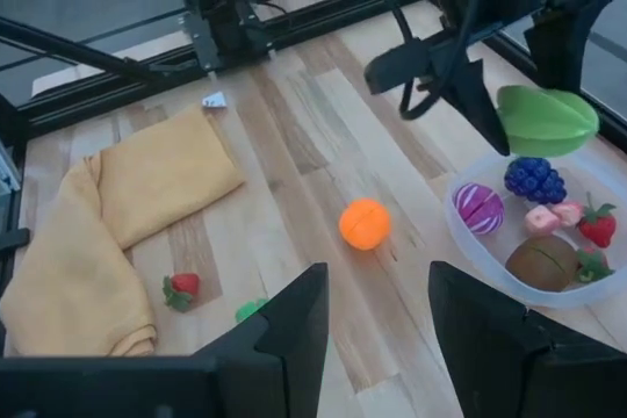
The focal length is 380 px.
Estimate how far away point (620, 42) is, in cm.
192.2
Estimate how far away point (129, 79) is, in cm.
61.3
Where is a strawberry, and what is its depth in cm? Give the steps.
Location: (181, 286)
Edge pixels: (181, 273), (181, 311)
Size in the image = 311 - 273 = 38 px
True size: about 4.0 cm
Distance from the camera = focal length * true size / size in the image = 380 * 4.0 / 38 = 40.0 cm
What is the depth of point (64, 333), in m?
0.38
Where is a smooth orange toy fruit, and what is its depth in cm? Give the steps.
Location: (364, 225)
Edge pixels: (347, 241), (383, 205)
Size in the image = sqrt((383 - 347)^2 + (241 - 205)^2) = 51 px
True size: about 5.2 cm
Distance from the camera = focal length * true size / size in the image = 380 * 5.2 / 51 = 38.7 cm
